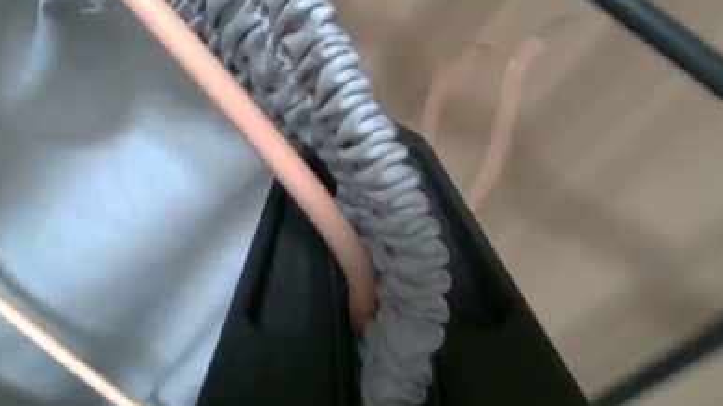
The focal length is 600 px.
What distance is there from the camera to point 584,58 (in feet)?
2.249

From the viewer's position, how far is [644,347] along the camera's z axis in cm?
84.4

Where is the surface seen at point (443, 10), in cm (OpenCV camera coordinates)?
(9.5, -22.6, 70.9)

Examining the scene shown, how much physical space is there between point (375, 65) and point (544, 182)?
0.842 feet

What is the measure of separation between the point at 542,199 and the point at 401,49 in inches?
10.14

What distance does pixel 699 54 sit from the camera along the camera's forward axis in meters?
0.391

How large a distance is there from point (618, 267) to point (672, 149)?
17.2 cm

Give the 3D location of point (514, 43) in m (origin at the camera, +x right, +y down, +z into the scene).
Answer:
(0.173, -0.182, 0.700)

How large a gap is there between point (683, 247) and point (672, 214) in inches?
1.85

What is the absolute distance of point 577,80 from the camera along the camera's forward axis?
0.699 metres

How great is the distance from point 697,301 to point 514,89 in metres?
0.345

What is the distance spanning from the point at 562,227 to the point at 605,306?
12.8 cm

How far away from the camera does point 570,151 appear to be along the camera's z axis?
740mm

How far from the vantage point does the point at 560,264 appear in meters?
0.818

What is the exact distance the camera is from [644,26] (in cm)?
39.7

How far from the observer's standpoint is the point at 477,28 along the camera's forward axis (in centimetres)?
70.4

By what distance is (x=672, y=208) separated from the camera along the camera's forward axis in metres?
0.731

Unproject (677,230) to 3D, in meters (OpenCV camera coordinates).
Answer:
(0.366, 0.032, 0.741)
